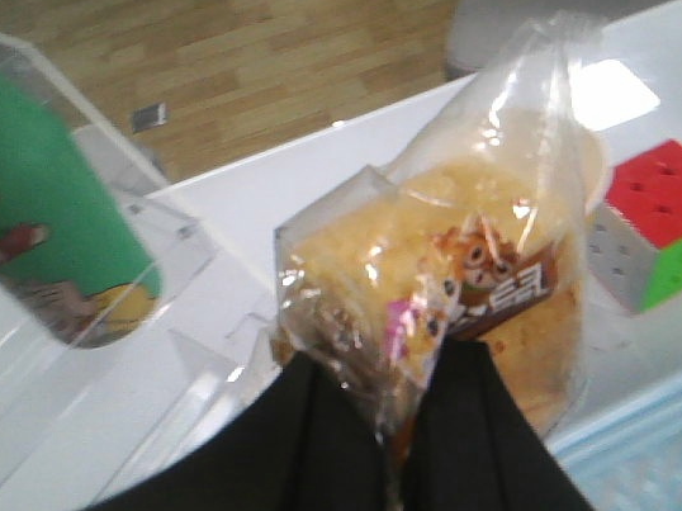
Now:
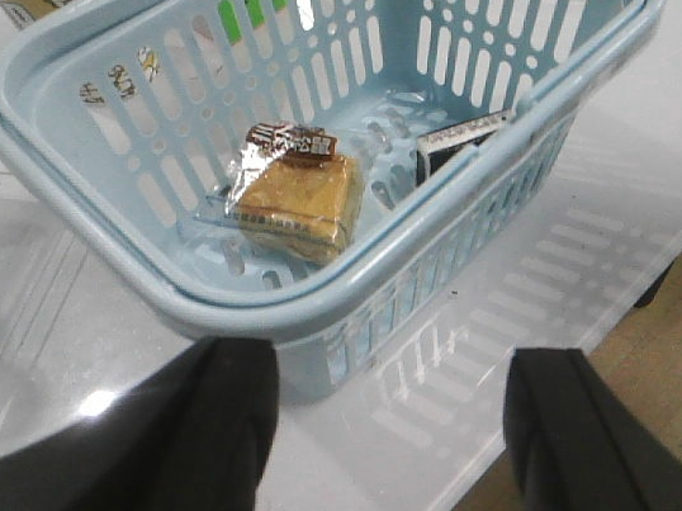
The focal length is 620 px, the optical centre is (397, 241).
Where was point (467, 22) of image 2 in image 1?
out of view
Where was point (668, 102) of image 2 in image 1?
out of view
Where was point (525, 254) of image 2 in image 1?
out of view
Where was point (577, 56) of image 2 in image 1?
out of view
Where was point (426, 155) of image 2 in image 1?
out of view
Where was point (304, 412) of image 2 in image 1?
out of view
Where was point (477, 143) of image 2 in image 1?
out of view
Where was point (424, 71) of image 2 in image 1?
out of view
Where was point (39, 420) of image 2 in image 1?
out of view
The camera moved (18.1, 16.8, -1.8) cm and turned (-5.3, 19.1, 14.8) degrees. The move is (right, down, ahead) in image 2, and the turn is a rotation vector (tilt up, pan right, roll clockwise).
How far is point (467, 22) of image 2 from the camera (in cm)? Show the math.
Same point in image 1: out of view, so can't triangulate
Depth by eye ≈ 45.0 cm
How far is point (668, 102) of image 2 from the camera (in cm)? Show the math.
Same point in image 1: out of view, so can't triangulate
Depth by eye ≈ 53.1 cm
